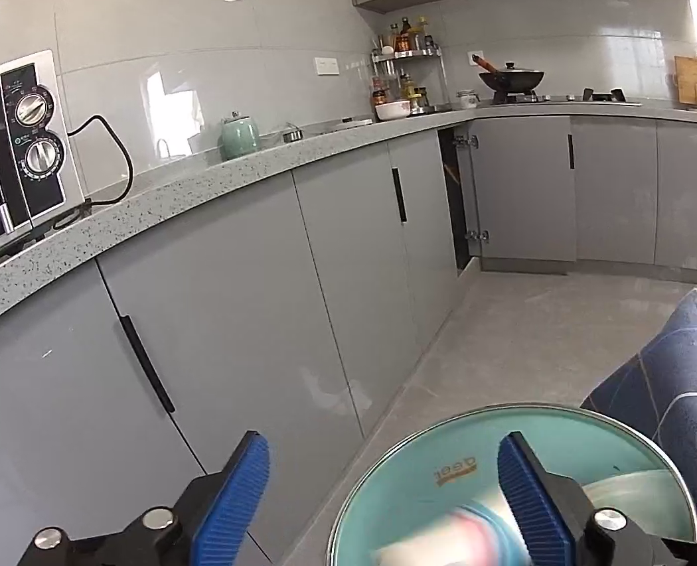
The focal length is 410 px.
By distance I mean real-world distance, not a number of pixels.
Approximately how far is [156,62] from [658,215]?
195.4cm

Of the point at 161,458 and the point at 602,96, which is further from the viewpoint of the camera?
the point at 602,96

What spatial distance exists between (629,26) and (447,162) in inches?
52.38

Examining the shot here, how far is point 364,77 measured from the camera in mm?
1976

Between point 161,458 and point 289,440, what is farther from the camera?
point 289,440

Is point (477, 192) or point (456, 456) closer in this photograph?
point (456, 456)

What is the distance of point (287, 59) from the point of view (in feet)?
4.91

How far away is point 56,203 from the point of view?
0.46 metres

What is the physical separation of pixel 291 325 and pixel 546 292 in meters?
1.29

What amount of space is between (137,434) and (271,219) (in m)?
0.40

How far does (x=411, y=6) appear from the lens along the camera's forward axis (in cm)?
198.7

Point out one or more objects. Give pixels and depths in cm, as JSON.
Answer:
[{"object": "bin", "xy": [674, 490], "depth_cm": 16.3}]

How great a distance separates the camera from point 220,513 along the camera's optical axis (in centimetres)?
7.9

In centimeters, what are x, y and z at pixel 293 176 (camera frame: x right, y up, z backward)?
(-10.0, 19.3, -71.6)

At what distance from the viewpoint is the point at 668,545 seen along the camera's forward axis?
5.9cm

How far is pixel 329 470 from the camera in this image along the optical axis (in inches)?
33.44

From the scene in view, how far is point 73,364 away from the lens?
15.34 inches

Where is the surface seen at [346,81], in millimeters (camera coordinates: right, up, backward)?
(-24, 1001, -1856)
